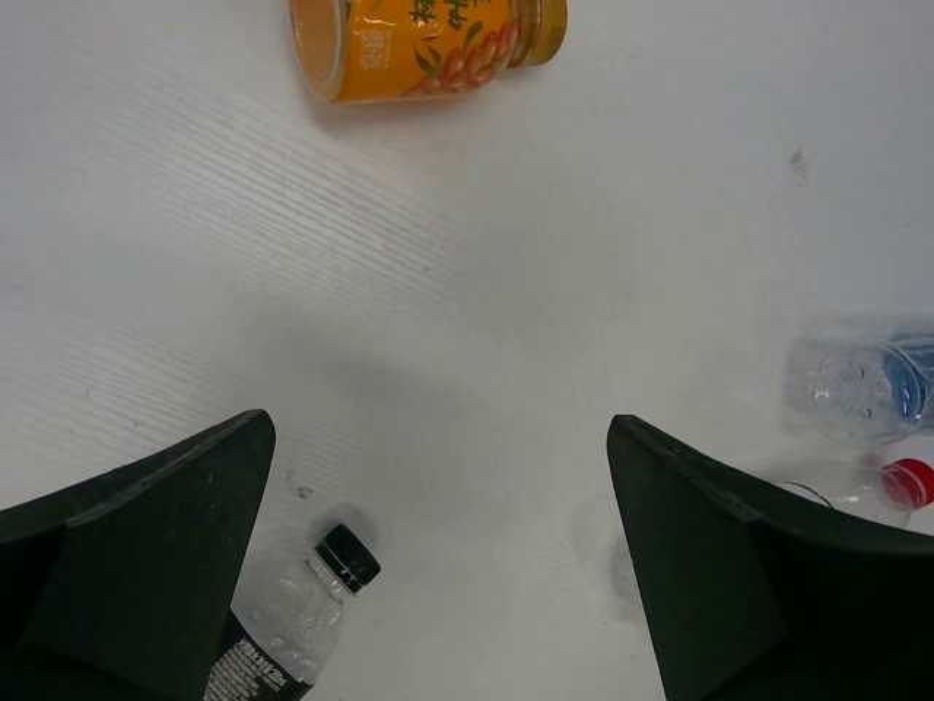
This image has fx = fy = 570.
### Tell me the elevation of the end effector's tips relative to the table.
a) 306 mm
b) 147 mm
b)

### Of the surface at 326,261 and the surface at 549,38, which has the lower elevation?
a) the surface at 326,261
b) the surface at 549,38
a)

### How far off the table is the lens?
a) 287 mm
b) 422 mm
a)

